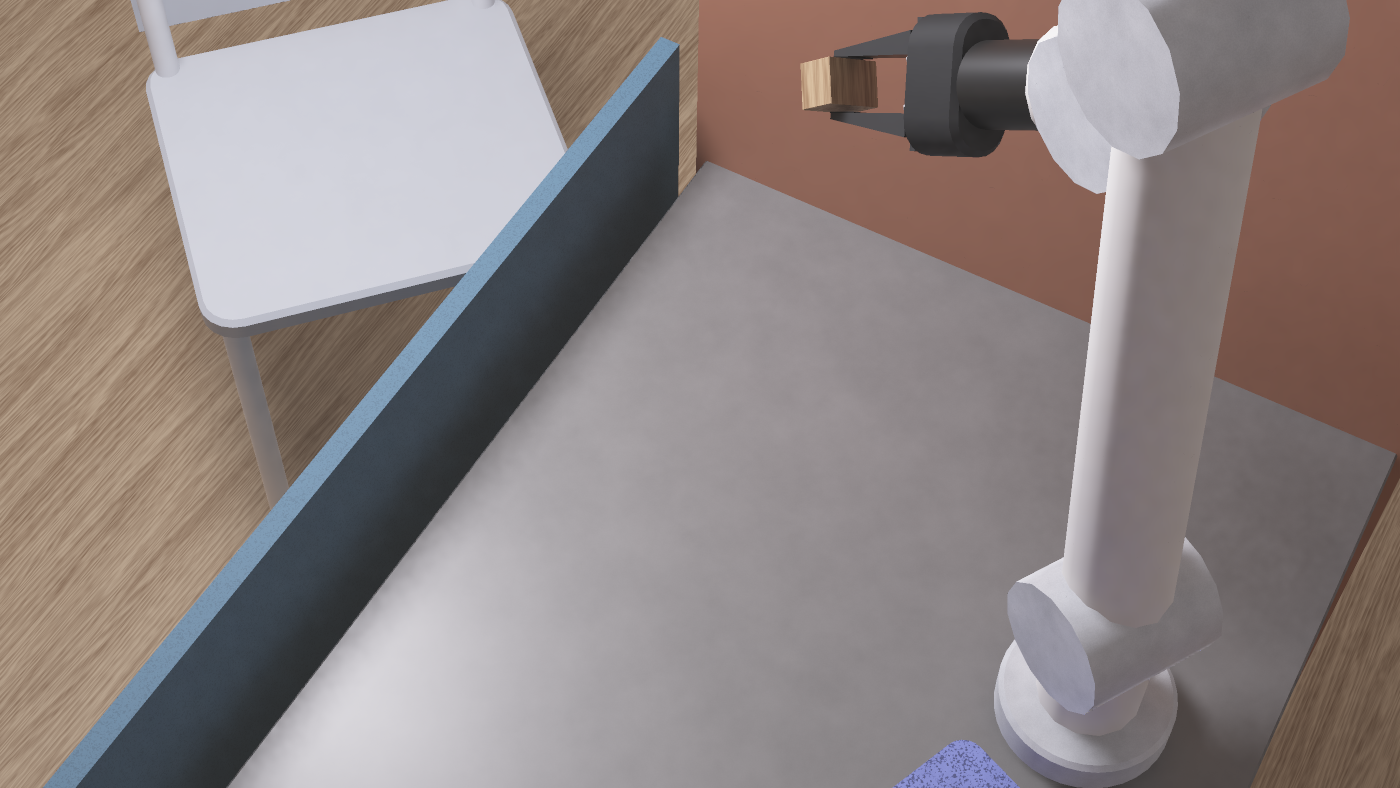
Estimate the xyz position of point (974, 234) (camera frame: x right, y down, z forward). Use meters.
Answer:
(0.247, -0.143, 1.882)

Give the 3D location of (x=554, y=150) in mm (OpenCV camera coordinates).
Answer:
(-165, -276, 2376)

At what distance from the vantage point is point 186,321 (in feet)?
9.207

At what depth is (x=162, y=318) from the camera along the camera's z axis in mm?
2809

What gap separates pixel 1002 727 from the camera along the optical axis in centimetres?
163.4

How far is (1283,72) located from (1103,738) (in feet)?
2.128

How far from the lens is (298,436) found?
2.697 meters

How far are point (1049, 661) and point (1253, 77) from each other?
1.819ft

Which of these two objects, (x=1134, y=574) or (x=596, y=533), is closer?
(x=1134, y=574)

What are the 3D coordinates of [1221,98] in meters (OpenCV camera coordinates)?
(0.277, -0.157, 1.111)

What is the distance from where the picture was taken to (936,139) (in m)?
1.474

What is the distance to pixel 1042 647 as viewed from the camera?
5.026ft

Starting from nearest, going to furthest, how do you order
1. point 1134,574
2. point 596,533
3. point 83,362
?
point 1134,574, point 596,533, point 83,362

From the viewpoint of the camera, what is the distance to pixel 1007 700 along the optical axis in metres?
1.623

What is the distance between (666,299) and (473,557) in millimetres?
318

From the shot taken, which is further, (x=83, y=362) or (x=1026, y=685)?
(x=83, y=362)

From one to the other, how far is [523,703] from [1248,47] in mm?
818

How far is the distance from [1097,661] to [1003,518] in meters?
0.302

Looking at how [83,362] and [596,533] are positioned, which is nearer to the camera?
[596,533]

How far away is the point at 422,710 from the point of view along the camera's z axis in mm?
1650

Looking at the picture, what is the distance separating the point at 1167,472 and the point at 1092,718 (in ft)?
0.968

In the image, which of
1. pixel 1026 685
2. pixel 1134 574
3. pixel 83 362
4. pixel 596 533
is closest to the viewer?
pixel 1134 574

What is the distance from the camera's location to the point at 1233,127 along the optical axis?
1.155m
